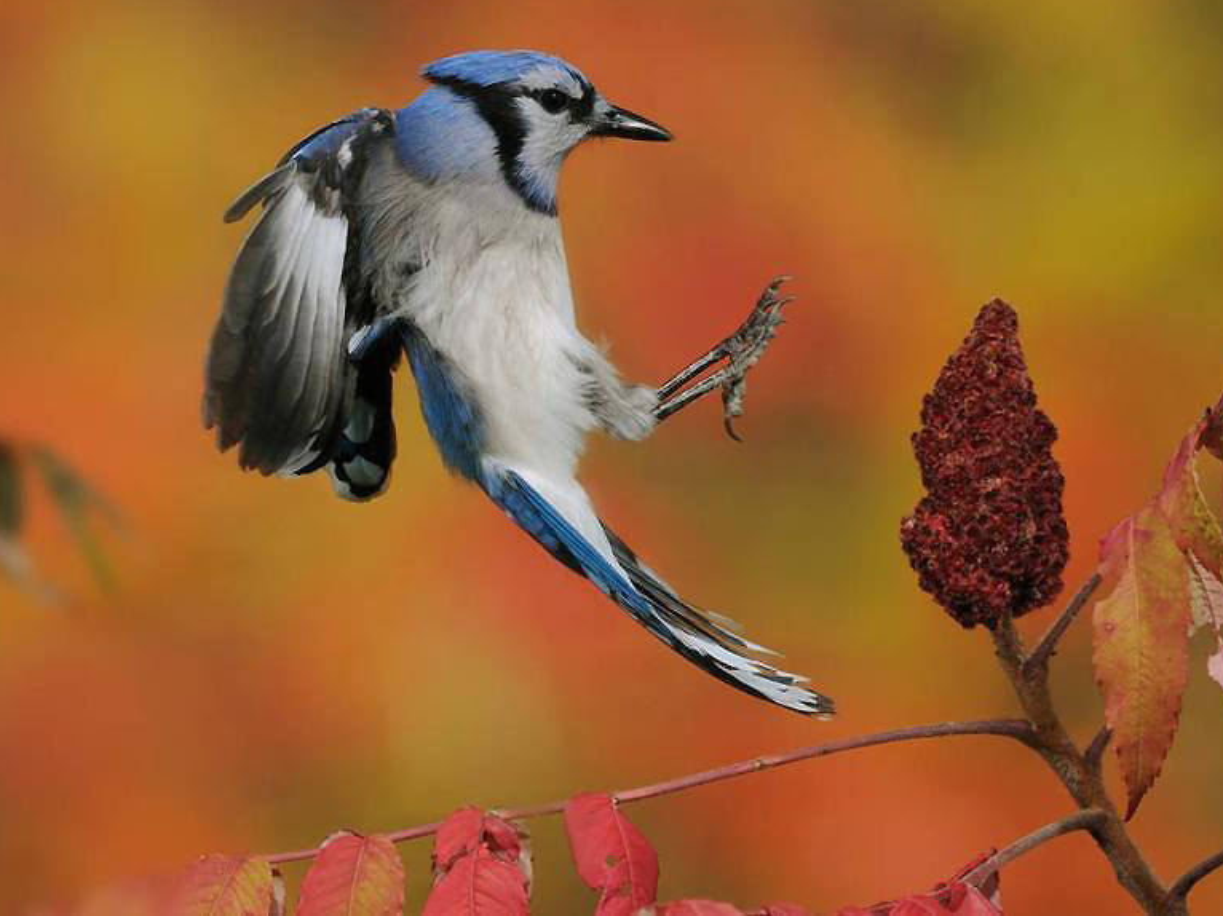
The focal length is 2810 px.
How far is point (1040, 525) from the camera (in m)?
0.811
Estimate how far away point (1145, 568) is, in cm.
76.7
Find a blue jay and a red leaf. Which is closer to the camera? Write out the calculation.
Blue jay: pixel (459, 324), depth: about 91.2 cm
Red leaf: pixel (1140, 643), depth: about 75.6 cm
Comparison: 75.6 < 91.2
Closer to the camera: red leaf
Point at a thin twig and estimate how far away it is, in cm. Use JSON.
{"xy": [733, 769], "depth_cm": 79.7}
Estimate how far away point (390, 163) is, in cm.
93.0
